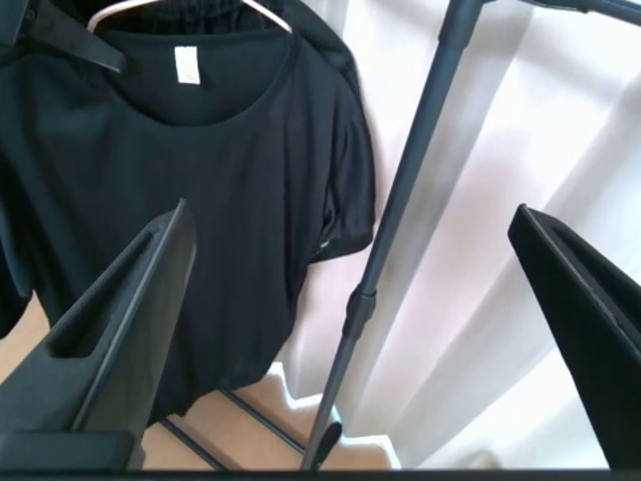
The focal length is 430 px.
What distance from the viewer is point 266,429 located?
120.5 cm

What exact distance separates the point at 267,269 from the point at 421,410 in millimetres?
594

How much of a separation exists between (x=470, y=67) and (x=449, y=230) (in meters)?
0.241

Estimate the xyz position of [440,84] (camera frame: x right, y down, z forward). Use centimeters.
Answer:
(7.5, -9.7, 26.9)

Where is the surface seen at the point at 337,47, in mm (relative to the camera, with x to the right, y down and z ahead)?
(20, -231, 516)

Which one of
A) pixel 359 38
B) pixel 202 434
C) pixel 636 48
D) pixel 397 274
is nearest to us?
pixel 636 48

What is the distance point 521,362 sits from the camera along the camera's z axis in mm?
689

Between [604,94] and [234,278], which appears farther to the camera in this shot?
[234,278]

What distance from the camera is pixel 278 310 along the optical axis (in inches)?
29.27

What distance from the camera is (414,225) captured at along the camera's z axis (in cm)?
65.9

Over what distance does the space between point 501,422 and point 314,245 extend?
0.527m

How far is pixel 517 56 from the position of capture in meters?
0.441

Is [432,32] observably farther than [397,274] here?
No

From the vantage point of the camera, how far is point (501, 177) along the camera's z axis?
0.542m

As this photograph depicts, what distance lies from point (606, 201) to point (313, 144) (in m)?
0.345

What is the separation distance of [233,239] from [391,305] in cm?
34.8

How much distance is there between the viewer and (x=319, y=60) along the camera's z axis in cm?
51.9

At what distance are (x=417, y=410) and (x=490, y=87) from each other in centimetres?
80.5

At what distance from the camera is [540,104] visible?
460 mm

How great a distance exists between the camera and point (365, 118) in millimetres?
580

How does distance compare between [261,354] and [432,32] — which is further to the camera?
[261,354]

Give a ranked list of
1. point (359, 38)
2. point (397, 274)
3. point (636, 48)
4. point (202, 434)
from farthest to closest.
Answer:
point (202, 434)
point (397, 274)
point (359, 38)
point (636, 48)

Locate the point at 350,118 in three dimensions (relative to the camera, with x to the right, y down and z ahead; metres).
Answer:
(0.039, -0.161, 0.570)
